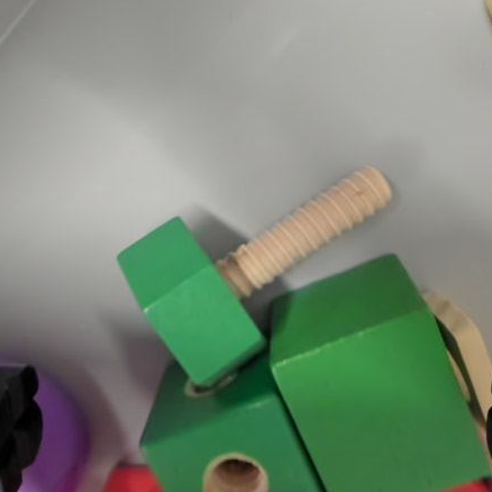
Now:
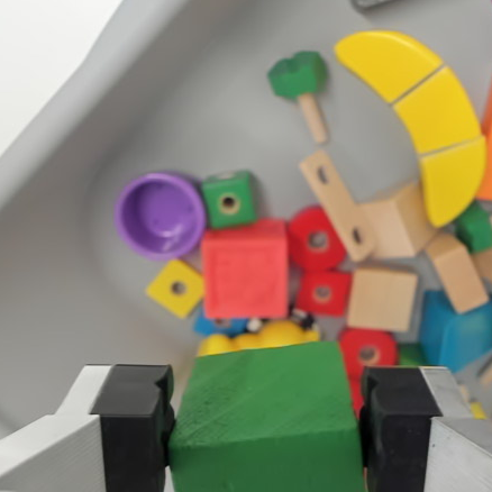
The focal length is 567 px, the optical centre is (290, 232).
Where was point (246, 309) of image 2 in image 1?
out of view
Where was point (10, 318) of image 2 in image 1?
out of view
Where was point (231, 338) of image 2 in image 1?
out of view
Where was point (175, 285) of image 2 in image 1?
out of view
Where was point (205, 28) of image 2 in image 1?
out of view
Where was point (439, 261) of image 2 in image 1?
out of view
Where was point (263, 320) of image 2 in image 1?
out of view
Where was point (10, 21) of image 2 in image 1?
out of view
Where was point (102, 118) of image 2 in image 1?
out of view
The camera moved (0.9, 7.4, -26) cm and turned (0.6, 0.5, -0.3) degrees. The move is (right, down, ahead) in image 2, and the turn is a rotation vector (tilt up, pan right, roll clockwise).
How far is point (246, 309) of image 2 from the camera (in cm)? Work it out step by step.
Match in image 1: out of view, so can't triangulate
Depth by eye ≈ 37.8 cm
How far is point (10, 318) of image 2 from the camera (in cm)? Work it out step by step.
Match in image 1: out of view, so can't triangulate
Depth by eye ≈ 34.8 cm
